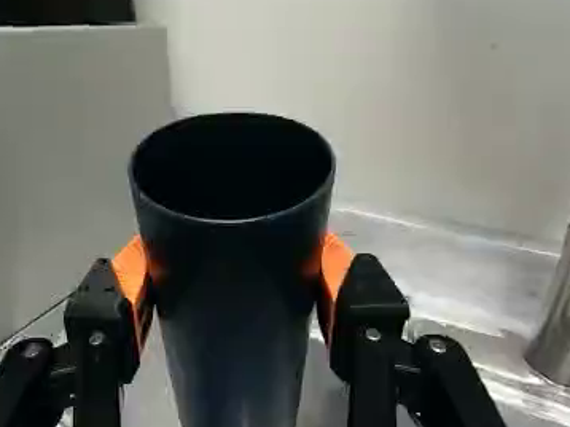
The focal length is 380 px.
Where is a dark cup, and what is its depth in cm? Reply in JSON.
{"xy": [233, 188], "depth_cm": 19.1}
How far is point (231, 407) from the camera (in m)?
0.161
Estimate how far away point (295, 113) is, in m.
0.524
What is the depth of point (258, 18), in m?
0.506
